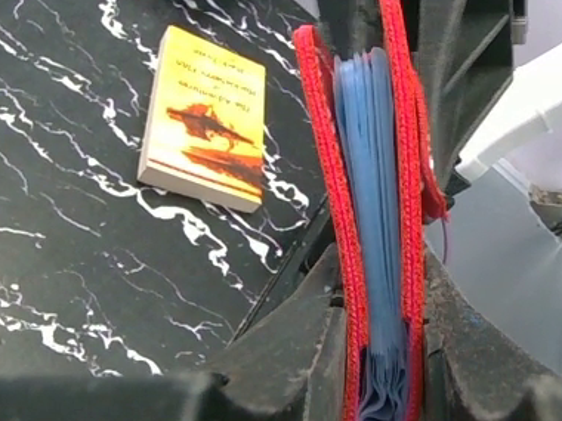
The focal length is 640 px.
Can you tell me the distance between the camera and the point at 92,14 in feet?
2.08

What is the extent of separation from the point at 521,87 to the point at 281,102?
27.6 cm

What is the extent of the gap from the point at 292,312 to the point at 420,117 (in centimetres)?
4.2

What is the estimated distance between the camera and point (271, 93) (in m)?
0.70

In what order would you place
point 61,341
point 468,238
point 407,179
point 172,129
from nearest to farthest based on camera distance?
point 407,179 → point 61,341 → point 172,129 → point 468,238

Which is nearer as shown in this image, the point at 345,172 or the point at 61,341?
the point at 345,172

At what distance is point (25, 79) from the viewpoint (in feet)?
1.84

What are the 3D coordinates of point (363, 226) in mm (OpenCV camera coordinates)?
(14, 3, 108)

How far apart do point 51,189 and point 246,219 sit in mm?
163

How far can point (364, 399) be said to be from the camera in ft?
0.36

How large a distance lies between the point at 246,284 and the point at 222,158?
116mm

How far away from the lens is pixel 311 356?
3.26 inches

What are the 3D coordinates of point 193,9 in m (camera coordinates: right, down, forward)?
(-0.092, -0.218, 0.709)

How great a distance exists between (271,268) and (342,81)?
18.90 inches

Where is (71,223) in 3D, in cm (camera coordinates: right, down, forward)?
(-15.4, 0.9, 51.7)

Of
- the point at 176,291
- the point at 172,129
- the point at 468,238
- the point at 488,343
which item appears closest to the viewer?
the point at 488,343

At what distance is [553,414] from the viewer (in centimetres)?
3.1

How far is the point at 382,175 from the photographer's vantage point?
108 millimetres

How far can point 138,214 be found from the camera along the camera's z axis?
1.797ft

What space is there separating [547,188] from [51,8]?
65.3 cm

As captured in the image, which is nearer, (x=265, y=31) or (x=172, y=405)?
(x=172, y=405)

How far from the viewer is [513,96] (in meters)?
0.51

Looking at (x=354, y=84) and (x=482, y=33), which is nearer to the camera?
(x=354, y=84)
